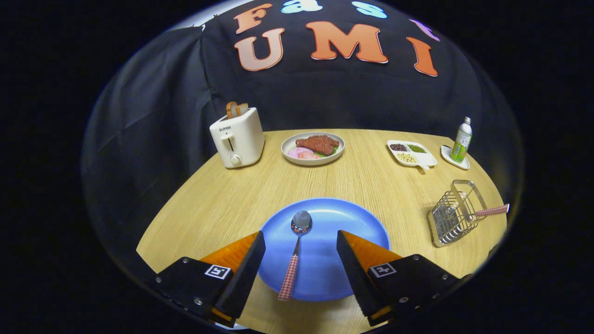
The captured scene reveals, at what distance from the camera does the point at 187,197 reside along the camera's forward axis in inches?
13.87

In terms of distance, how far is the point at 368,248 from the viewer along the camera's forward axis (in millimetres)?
100

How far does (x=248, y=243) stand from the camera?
4.51 inches

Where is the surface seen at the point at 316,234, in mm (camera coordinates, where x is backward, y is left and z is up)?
(-231, -25, -116)

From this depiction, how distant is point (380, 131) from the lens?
0.570 metres

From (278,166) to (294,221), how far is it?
0.740 feet

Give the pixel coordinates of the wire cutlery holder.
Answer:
(452, 214)

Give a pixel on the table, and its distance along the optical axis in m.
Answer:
(218, 204), 0.322 m

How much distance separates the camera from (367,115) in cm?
63.6

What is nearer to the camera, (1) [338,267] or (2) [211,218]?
(1) [338,267]

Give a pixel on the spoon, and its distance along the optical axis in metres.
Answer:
(297, 246), 0.208 metres

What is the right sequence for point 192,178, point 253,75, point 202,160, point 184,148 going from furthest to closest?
point 202,160 > point 184,148 > point 253,75 > point 192,178

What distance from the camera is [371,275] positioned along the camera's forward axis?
61 millimetres

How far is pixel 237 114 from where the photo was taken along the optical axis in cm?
40.3

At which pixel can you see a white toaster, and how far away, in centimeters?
[237,138], 37.8 centimeters

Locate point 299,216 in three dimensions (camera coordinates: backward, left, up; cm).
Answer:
(-25.1, 0.4, -8.6)

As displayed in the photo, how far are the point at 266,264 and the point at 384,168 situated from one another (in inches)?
14.50

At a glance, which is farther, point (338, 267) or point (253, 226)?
point (253, 226)

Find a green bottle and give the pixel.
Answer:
(462, 139)

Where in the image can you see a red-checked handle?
(492,210)

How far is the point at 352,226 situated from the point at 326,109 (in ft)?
2.094

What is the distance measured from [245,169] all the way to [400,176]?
434 millimetres

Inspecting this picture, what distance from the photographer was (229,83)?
673 millimetres
